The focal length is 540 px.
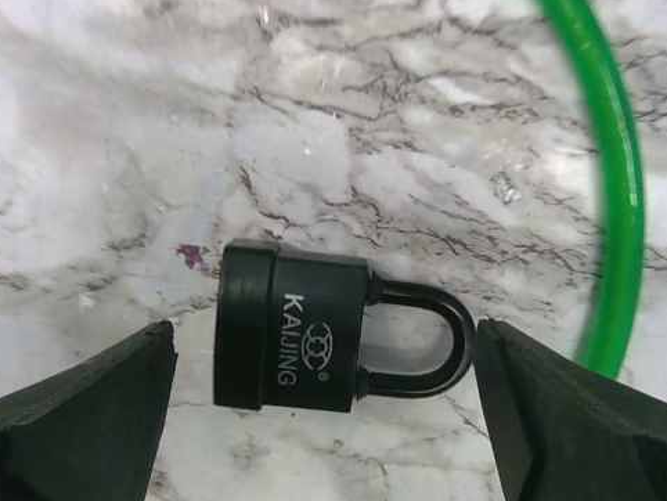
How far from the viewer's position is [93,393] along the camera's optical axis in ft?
0.337

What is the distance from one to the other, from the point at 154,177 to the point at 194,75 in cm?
3.9

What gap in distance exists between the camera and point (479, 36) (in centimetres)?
17.9

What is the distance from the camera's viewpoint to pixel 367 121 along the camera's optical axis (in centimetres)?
18.7

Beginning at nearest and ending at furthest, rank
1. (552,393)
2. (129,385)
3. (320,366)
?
(552,393) → (129,385) → (320,366)

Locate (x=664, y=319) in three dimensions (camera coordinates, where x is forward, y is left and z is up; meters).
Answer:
(0.190, -0.120, -0.025)

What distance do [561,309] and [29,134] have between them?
0.665ft

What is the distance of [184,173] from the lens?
19.7 centimetres

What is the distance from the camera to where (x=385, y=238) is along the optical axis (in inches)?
7.65

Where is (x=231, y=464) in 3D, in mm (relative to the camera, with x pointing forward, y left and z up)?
(217, 41, -86)

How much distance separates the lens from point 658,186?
0.182m

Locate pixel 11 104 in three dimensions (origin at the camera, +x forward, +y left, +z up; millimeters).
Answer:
(198, 116, 52)

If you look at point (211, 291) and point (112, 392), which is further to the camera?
point (211, 291)

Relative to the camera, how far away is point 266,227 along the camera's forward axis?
0.198 meters

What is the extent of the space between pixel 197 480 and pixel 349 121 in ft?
0.508

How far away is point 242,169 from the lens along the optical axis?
19.4cm

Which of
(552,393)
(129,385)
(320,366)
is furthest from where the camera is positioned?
(320,366)

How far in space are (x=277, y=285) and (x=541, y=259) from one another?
3.68 inches

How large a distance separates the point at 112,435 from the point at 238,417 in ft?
0.350

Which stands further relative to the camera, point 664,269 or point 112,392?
point 664,269

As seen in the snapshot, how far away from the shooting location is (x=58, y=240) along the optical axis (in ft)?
0.675

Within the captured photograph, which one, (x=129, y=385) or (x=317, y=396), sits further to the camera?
(x=317, y=396)

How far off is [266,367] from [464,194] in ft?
0.294
